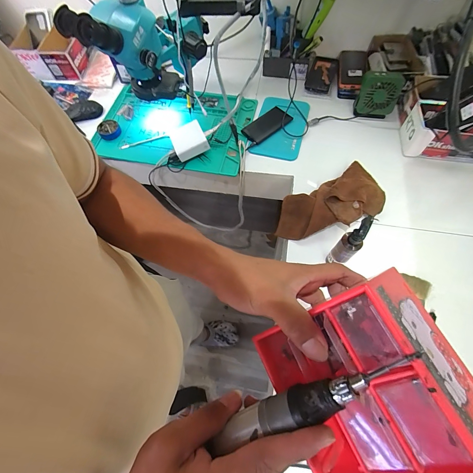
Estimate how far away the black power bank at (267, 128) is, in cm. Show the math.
Endpoints: (247, 139), (285, 112)
Actual size ≈ 13.1 cm
Apparent size = √((285 - 247)² + (139 - 112)²) = 47 px
Focal length ≈ 260 px
Depth = focal length × actual size / apparent size = 260 × 13.1 / 47 = 72.5 cm
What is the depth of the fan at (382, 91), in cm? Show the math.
Endpoints: (353, 114), (403, 76)
Actual size ≈ 17.2 cm
Apparent size = √((403 - 353)² + (114 - 76)²) = 63 px
Depth = focal length × actual size / apparent size = 260 × 17.2 / 63 = 71.0 cm
